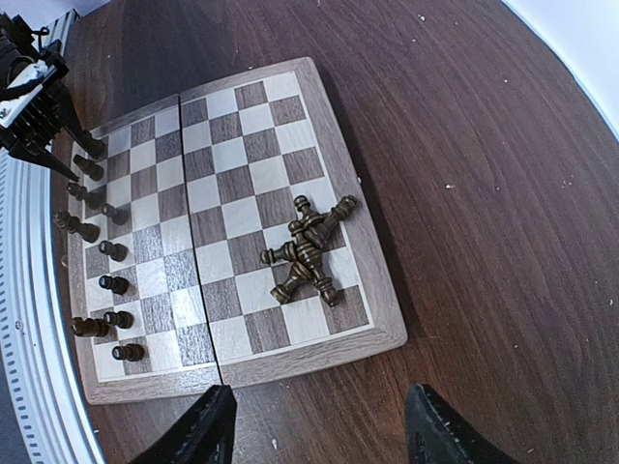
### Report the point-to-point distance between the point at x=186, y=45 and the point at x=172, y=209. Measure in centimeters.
24.9

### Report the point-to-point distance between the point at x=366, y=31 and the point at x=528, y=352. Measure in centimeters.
39.4

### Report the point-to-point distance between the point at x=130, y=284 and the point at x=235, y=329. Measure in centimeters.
10.4

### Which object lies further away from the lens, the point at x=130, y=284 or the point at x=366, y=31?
point at x=366, y=31

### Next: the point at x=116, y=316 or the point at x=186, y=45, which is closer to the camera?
point at x=116, y=316

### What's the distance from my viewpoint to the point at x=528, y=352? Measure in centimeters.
23.7

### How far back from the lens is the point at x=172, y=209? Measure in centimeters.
26.6

